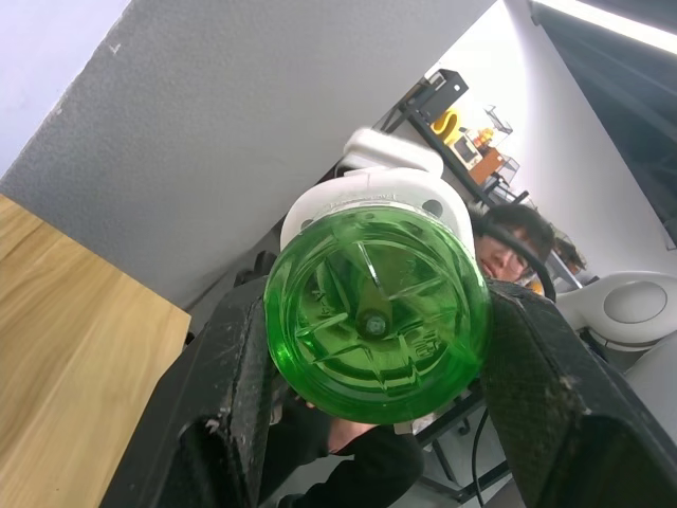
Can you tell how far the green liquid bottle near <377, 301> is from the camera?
Along the camera's viewing axis, the green liquid bottle near <377, 301> is 8.7 cm out.
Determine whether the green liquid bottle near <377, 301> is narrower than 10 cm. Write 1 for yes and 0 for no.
1
